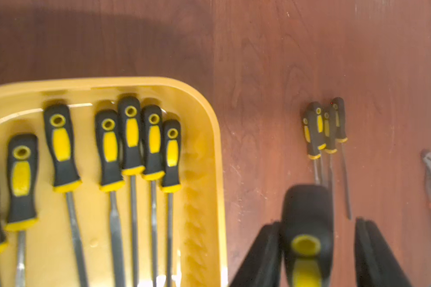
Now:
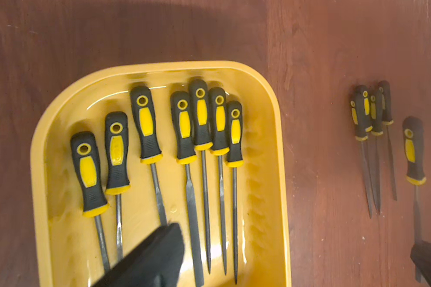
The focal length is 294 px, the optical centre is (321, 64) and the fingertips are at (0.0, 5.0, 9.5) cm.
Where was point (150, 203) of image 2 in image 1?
[64, 237]
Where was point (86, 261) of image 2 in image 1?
out of view
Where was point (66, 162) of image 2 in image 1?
out of view
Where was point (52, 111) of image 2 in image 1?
out of view
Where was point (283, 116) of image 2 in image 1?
[228, 136]
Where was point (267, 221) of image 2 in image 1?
[207, 252]
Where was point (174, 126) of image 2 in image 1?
[98, 148]
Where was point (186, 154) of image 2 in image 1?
[111, 180]
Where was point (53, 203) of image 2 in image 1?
out of view
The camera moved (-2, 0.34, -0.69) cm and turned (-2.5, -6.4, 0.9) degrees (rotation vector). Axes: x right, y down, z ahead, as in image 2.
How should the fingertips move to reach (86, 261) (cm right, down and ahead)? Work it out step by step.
Match in image 1: out of view, so can't triangulate
Depth ~ 23.0 cm
Right of the camera ~ -18.6 cm
Down from the camera ~ 14.5 cm
From the fingertips = (right, down, depth) - fingertips = (-18.6, 14.5, 23.0) - (0.0, 5.0, 9.5) = (-18.6, 9.5, 13.5) cm
Is that point where the fingertips would close? no
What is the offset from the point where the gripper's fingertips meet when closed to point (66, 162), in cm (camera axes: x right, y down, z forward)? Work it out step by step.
Match in image 1: out of view, so can't triangulate
Depth ~ 22.0 cm
Right of the camera ~ -19.2 cm
Down from the camera ~ 6.9 cm
From the fingertips = (right, down, depth) - fingertips = (-19.2, 6.9, 22.0) - (0.0, 5.0, 9.5) = (-19.2, 1.9, 12.5) cm
Is that point where the fingertips would close? no
